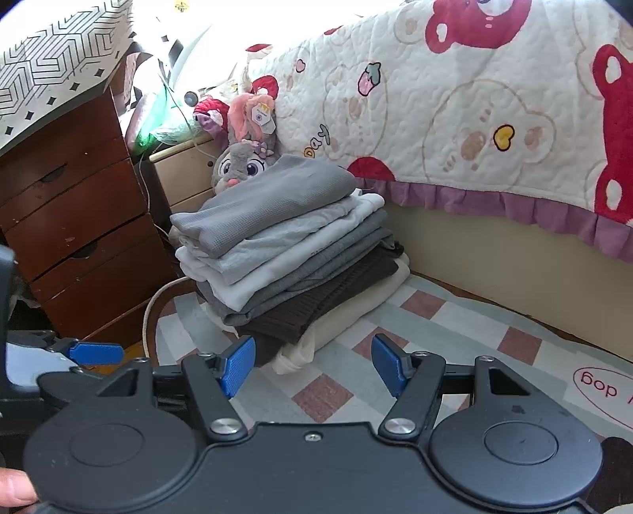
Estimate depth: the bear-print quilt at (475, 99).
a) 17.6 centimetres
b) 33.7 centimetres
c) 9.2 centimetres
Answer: b
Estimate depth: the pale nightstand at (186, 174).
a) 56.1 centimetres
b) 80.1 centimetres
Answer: b
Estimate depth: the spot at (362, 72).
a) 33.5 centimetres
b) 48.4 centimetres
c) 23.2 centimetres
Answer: b
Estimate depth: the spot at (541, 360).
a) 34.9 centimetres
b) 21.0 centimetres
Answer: a
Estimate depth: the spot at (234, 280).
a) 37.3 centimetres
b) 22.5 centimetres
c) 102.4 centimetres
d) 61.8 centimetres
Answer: a
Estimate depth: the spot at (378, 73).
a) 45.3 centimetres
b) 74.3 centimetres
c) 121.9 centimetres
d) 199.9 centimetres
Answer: a
